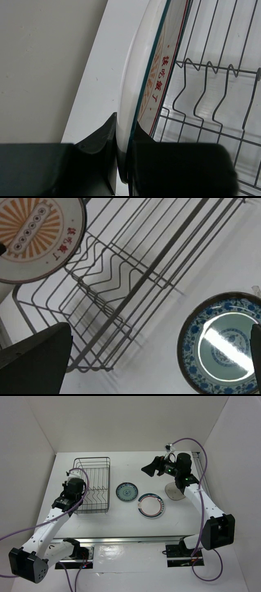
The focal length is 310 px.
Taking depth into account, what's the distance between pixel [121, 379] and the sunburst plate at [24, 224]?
About 0.287 metres
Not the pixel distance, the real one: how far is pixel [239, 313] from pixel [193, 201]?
About 0.259 metres
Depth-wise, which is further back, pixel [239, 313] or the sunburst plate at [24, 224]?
The sunburst plate at [24, 224]
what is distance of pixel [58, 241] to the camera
About 0.541 metres
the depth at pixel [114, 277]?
About 0.621 metres
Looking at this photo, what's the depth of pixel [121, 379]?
About 0.511 metres
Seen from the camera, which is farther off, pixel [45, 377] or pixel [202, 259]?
Pixel [202, 259]
